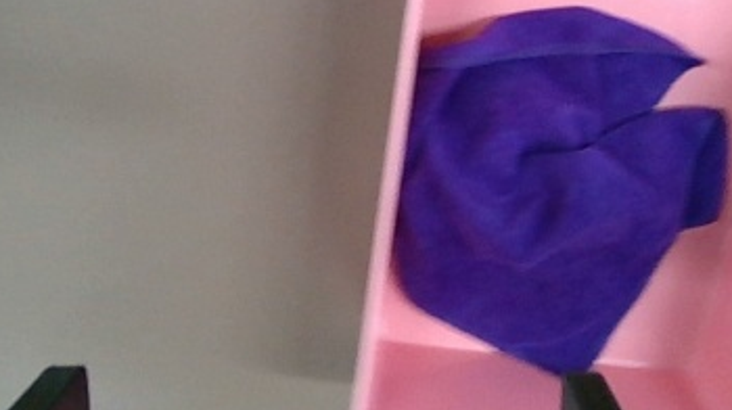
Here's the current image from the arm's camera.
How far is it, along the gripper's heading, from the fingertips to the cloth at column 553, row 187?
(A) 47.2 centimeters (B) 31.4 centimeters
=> (B) 31.4 centimeters
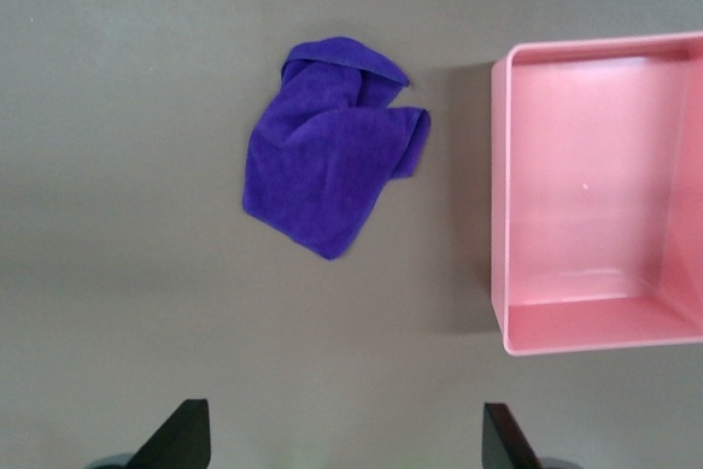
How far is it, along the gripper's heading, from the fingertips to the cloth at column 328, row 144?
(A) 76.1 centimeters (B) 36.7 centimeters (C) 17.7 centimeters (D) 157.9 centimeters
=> (B) 36.7 centimeters
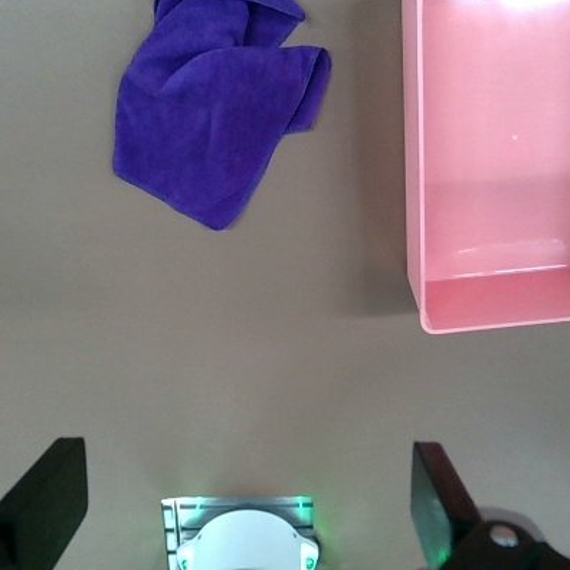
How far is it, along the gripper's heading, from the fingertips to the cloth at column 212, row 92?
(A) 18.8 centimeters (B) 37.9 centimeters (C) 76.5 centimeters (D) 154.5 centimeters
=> (B) 37.9 centimeters
